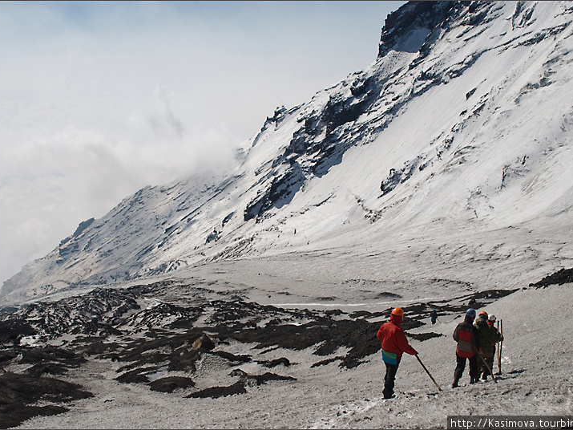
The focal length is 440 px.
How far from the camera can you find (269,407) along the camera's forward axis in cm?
1406

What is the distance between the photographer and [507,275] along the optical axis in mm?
77577

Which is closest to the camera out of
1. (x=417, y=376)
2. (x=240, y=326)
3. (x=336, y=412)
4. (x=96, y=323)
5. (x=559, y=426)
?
(x=559, y=426)

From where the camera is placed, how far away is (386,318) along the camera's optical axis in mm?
48996

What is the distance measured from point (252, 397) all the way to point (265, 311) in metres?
48.2

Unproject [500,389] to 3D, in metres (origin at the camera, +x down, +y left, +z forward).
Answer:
(4.64, -5.68, 11.61)

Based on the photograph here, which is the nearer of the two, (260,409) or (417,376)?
(260,409)

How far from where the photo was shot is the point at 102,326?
62053mm

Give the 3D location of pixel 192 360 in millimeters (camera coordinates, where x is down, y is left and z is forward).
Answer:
(9680, 6233, 28849)

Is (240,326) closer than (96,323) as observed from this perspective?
Yes

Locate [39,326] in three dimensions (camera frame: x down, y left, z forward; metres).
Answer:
(16.76, 37.20, 65.24)

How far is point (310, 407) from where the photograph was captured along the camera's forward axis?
1297cm

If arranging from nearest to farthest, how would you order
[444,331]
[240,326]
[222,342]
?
1. [444,331]
2. [222,342]
3. [240,326]

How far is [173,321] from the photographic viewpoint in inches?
2414

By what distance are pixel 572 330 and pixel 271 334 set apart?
2482 cm

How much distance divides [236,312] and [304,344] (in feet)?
108

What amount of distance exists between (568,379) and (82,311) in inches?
3028

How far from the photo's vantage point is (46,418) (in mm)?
15937

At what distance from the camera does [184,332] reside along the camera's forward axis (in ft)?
170

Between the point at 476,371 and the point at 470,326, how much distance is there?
1.46 meters

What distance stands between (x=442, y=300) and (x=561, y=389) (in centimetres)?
5668

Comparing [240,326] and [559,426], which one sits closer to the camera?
[559,426]

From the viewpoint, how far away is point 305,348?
31.7 meters
